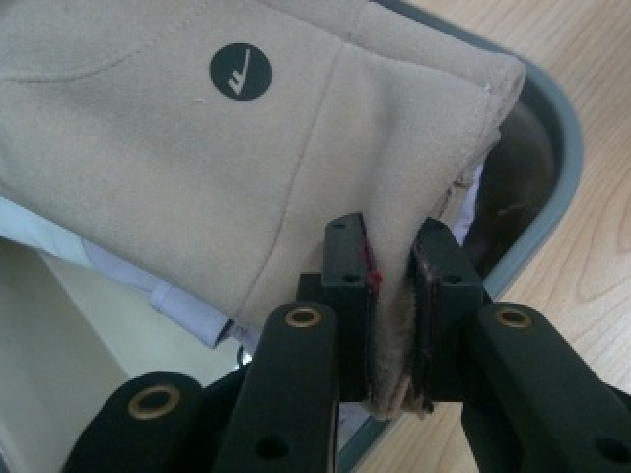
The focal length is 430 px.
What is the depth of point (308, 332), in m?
0.07
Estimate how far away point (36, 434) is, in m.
0.14
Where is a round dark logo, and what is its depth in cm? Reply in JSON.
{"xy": [239, 66], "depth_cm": 12.9}
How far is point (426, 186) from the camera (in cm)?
9.9
